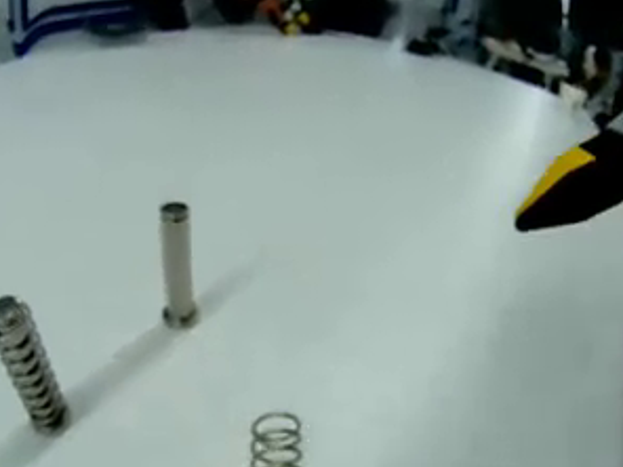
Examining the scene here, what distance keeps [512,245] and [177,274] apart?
0.808 feet

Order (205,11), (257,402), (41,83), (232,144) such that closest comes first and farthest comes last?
(257,402) → (232,144) → (41,83) → (205,11)

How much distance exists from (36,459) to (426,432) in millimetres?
151

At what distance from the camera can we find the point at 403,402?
6.87 inches

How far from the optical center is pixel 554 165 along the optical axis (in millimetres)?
177

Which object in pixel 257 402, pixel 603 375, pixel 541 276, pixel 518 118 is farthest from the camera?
pixel 518 118

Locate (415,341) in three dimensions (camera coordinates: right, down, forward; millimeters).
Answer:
(51, 51, 208)

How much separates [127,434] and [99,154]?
0.28 m

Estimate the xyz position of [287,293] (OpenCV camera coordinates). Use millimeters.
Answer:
(-12, 30, 225)

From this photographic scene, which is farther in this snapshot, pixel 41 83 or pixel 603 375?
pixel 41 83

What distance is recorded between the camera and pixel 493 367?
20.0 centimetres

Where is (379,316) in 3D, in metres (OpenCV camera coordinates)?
(0.035, 0.041, 0.220)

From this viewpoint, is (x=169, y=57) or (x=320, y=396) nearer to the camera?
(x=320, y=396)

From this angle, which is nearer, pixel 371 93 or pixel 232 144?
pixel 232 144

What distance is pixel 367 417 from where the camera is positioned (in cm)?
16.6

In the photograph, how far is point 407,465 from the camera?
0.15 metres

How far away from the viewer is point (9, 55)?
819mm

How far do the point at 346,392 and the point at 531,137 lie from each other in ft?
2.04

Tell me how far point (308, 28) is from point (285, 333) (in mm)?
1415

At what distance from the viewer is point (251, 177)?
13.24 inches

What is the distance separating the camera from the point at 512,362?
0.20m

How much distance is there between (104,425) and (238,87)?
0.53 metres

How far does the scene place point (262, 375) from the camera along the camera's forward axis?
0.18 m
